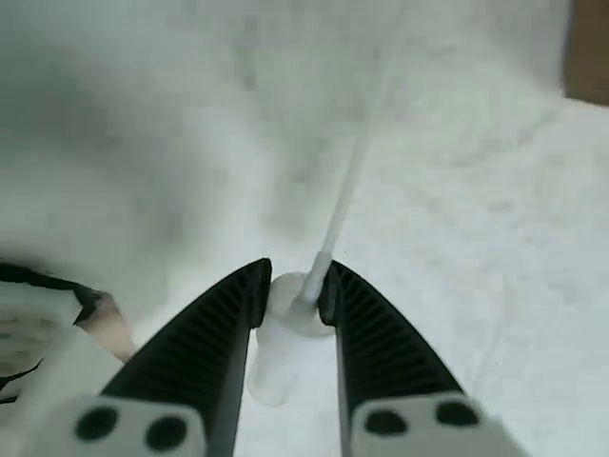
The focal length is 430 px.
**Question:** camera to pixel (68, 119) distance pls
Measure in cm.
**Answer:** 15.3 cm

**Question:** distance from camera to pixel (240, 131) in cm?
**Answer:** 16.4 cm

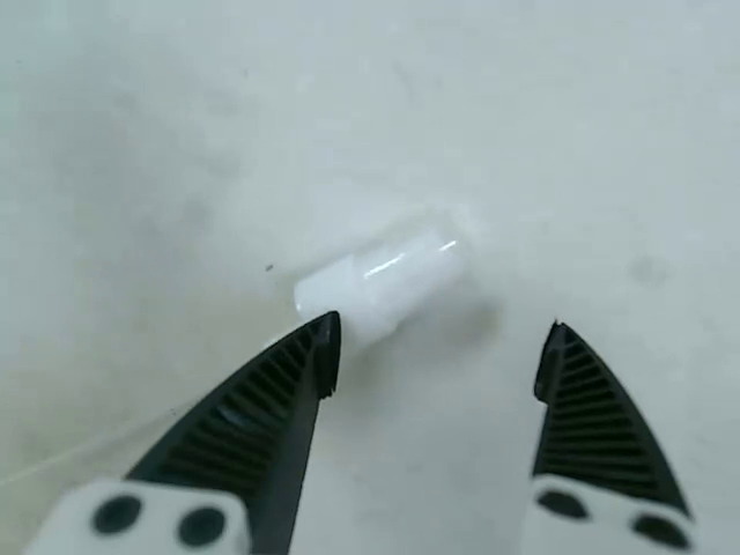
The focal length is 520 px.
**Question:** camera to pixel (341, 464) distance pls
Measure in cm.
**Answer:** 16.7 cm

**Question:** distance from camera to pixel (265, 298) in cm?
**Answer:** 14.5 cm

